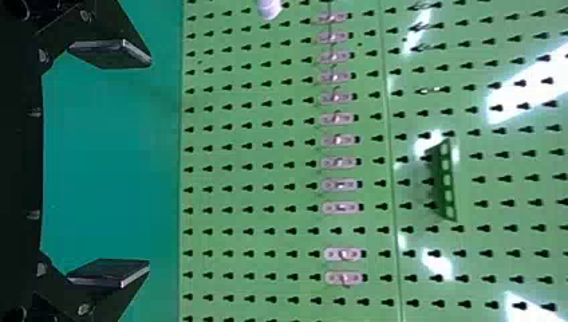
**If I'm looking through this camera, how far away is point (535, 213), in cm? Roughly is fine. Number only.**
58

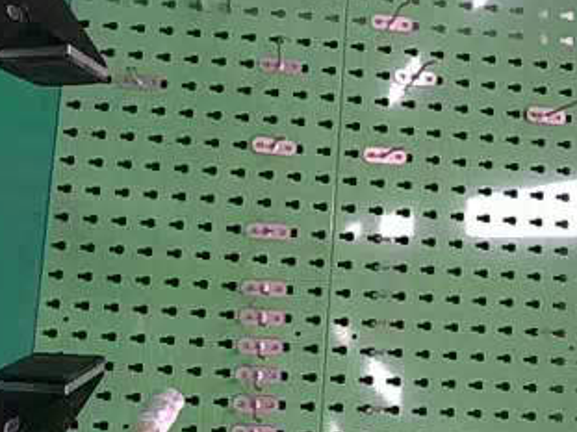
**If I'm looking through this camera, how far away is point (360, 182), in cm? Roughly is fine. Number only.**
72

